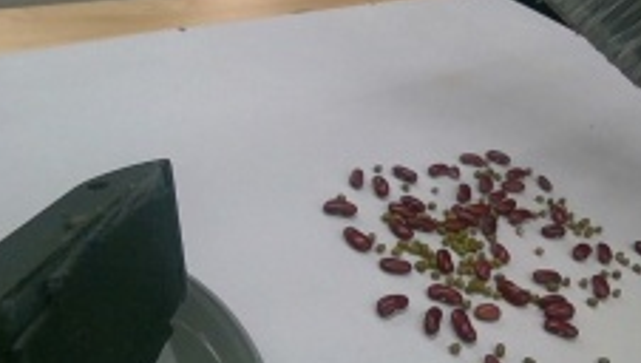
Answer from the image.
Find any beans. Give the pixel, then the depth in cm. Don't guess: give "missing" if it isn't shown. 477,248, 31 cm
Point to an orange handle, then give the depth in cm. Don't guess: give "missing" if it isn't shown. missing
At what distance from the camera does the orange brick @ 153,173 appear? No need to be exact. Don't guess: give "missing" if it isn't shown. missing
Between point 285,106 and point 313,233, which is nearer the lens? point 313,233
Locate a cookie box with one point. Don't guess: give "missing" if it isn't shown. missing
